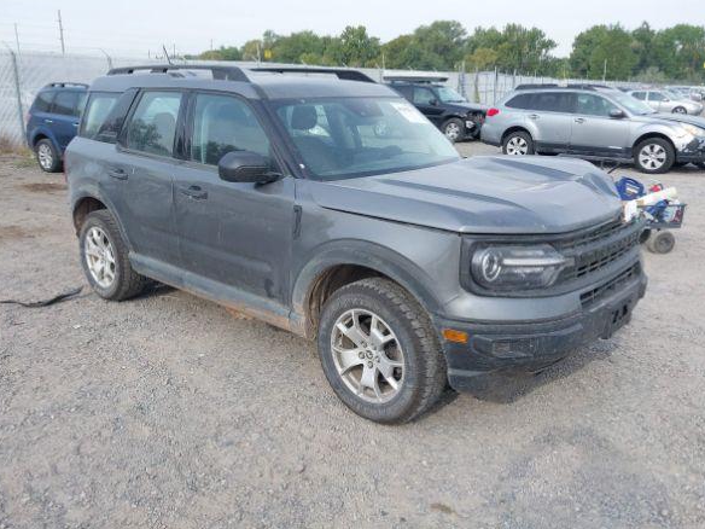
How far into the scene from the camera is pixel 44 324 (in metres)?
5.07

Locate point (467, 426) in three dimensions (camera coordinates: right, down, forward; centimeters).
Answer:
(63, 88, 362)

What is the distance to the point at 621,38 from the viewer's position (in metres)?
71.7

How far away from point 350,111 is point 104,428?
2.45m

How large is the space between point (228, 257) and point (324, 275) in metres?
0.80

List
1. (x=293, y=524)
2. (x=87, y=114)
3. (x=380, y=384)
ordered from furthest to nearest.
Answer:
(x=87, y=114) > (x=380, y=384) > (x=293, y=524)

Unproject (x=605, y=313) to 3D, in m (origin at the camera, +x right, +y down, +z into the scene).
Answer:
(1.30, 0.25, 3.41)

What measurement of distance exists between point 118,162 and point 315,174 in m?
1.99

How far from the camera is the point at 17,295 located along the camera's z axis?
5724 mm

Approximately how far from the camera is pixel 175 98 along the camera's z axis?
463cm

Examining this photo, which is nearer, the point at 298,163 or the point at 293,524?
the point at 293,524

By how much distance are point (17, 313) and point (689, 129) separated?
12795mm

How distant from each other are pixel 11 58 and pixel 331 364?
17.0 m

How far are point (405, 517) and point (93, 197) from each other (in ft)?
12.5

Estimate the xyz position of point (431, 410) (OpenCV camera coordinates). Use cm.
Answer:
(45, 83, 378)

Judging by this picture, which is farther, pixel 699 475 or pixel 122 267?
pixel 122 267

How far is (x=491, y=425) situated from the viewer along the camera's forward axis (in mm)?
3635

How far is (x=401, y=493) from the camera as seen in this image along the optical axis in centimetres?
306

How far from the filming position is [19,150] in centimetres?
1671

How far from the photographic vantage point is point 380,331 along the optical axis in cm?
348

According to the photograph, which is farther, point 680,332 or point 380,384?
point 680,332

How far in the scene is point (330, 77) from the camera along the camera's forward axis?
4.84m

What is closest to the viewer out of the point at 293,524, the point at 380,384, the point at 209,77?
the point at 293,524
